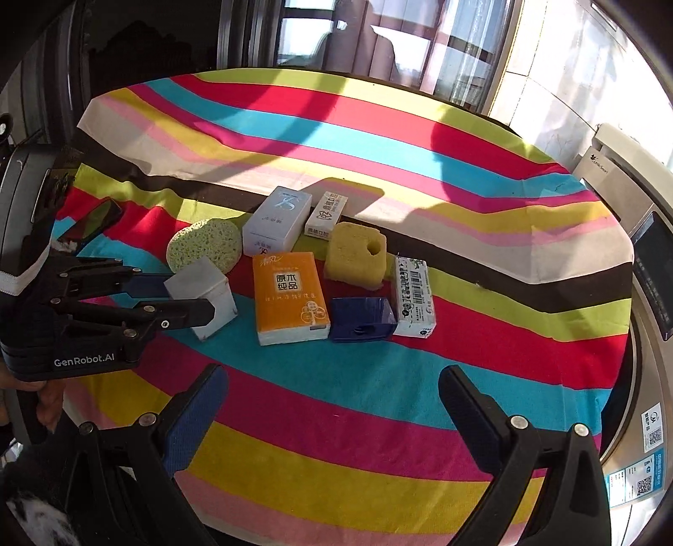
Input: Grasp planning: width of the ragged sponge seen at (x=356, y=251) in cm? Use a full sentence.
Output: The estimated width of the ragged sponge seen at (x=356, y=251) is 5.1 centimetres.
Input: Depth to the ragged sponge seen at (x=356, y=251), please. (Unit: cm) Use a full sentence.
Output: The photo places the ragged sponge seen at (x=356, y=251) at a depth of 22.3 centimetres.
